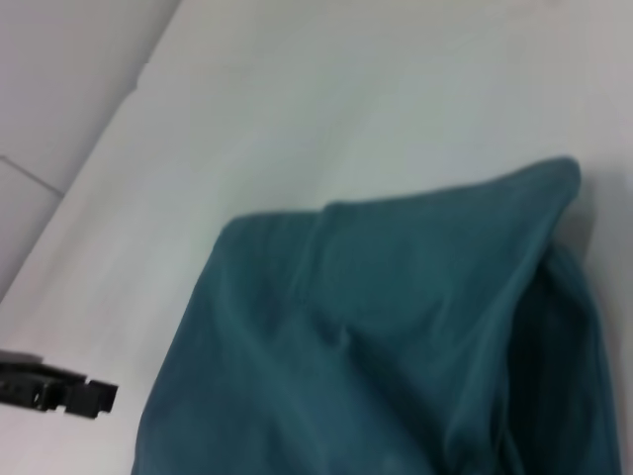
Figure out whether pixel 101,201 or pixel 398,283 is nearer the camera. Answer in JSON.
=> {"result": "pixel 398,283"}
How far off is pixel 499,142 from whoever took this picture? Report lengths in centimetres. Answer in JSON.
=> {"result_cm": 35.5}
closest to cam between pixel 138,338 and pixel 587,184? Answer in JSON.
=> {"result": "pixel 587,184"}
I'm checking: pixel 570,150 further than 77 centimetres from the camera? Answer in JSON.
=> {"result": false}
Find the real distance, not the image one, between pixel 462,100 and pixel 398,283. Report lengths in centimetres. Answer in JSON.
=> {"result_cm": 13.7}
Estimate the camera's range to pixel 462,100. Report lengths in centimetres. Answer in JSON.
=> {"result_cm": 39.2}
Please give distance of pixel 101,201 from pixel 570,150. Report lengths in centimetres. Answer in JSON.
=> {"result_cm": 53.4}
